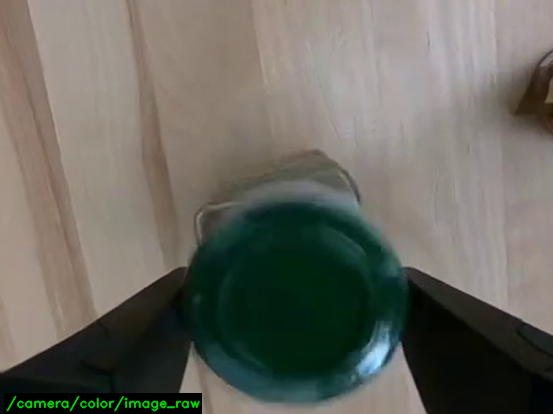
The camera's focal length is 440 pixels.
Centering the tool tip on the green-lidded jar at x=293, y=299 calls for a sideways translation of 0.2 centimetres to the left.
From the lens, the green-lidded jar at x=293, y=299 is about 8.8 centimetres away.
